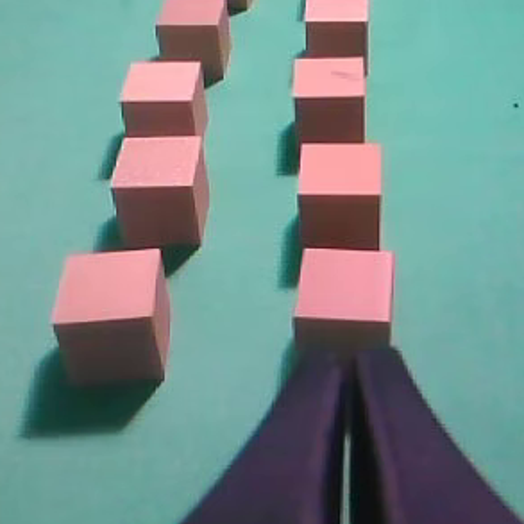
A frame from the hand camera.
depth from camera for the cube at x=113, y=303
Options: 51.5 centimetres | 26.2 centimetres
26.2 centimetres
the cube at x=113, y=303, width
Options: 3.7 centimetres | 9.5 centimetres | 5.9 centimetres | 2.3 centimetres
3.7 centimetres
